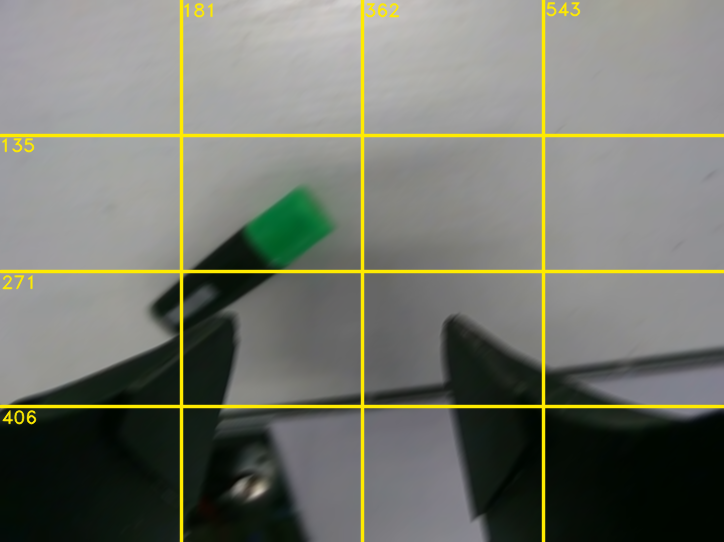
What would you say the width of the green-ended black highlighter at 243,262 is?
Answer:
2.7cm
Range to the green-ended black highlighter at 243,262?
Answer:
21.3cm
